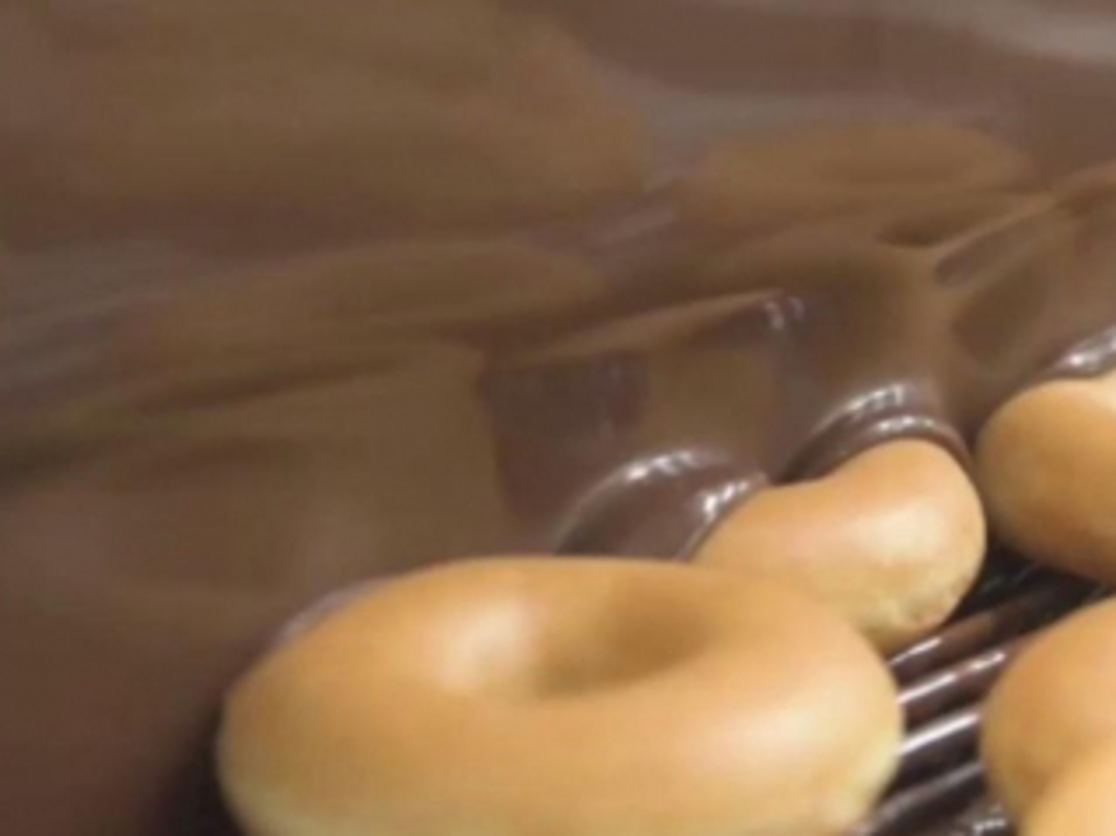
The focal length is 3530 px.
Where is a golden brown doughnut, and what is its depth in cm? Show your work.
Location: (561, 750)
Endpoints: (218, 764), (897, 736)
Span in the image = √((897 − 218)² + (764 − 736)²) = 680 px
True span ≈ 8.9 cm
Distance = focal length × true span / span in the image = 3530 × 8.9 / 680 = 46.2 cm
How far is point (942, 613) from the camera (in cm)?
55.4
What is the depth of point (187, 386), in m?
0.475
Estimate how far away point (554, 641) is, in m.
0.505
